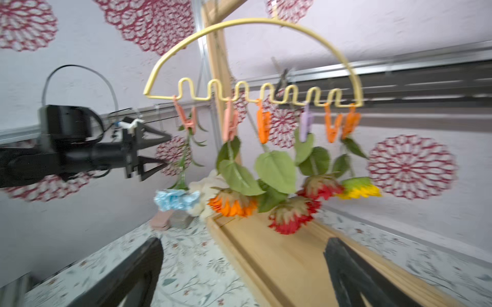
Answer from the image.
TCP lateral offset to the orange clothespin at x=229, y=117	Left: 32 mm.
fingertip-to-orange flower at x=231, y=204 lateral offset	Left: 26 mm.
the orange flower at x=231, y=204 offset from the gripper tips along pointing direction	190 mm.
forward TCP travel left to the orange clothespin at x=229, y=117	273 mm.
